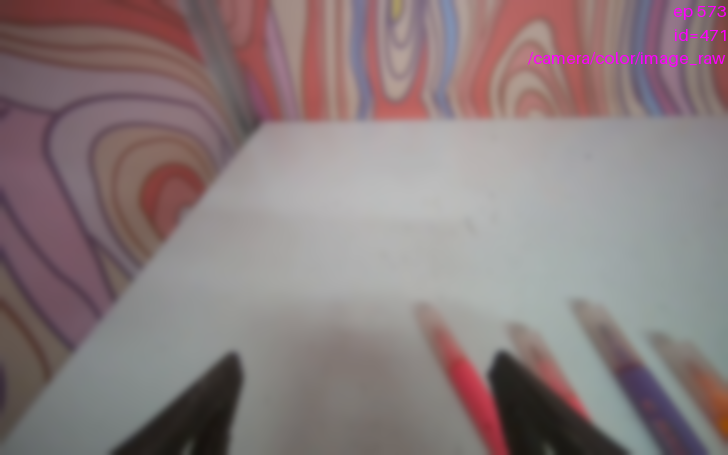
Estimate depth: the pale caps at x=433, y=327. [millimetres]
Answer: 176 millimetres
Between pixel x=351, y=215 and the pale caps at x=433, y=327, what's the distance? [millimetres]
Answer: 133 millimetres
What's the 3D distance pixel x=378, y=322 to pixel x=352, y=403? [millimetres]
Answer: 51 millimetres
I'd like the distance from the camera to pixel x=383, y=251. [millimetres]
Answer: 232 millimetres
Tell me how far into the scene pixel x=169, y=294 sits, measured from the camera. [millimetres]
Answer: 222 millimetres
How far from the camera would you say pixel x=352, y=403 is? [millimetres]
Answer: 157 millimetres
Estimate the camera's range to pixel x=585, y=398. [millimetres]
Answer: 148 millimetres
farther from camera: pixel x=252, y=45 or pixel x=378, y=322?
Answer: pixel x=252, y=45
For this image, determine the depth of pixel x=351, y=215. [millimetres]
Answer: 266 millimetres
